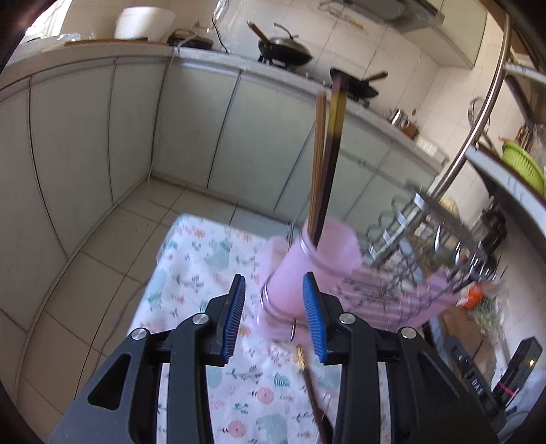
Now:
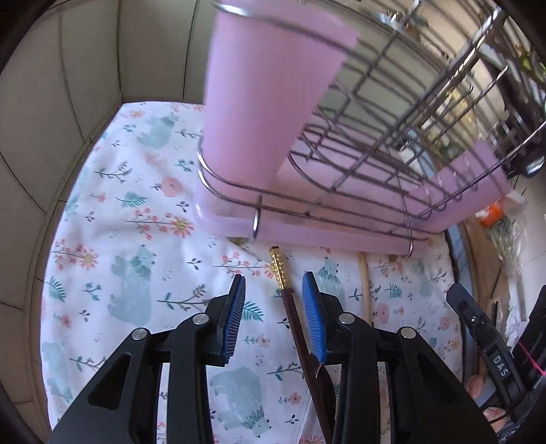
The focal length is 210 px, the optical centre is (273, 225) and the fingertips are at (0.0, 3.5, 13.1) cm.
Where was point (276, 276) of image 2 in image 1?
[299, 362]
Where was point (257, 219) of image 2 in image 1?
[293, 330]
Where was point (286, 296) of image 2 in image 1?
[305, 373]
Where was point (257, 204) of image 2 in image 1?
[294, 322]
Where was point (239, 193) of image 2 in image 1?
[284, 316]
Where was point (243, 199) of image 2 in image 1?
[286, 318]
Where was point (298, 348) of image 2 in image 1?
[311, 402]
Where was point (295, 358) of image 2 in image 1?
[309, 409]
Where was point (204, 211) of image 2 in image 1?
[261, 323]
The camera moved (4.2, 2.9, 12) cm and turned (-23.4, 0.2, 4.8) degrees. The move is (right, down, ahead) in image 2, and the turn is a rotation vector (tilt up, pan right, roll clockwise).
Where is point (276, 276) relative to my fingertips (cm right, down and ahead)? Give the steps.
In image 1: (299, 362)
Lens distortion: too large to triangulate
Estimated depth: about 17.1 cm
Right of the camera: about 0.2 cm
Down from the camera: about 4.3 cm
From the fingertips = (right, down, depth) - fingertips = (0.2, 4.3, 17.1) - (0.0, 3.5, 13.1) = (0.2, 0.8, 4.0) cm
Would closing now pinch that exact spot? no
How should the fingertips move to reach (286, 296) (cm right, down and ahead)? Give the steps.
In image 1: (305, 373)
Lens distortion: too large to triangulate
Estimated depth: about 16.0 cm
Right of the camera: about 1.0 cm
Down from the camera: about 5.6 cm
From the fingertips = (right, down, depth) - fingertips = (1.0, 5.6, 16.0) - (0.0, 3.5, 13.1) = (1.0, 2.1, 2.9) cm
Would closing now pinch that exact spot? no
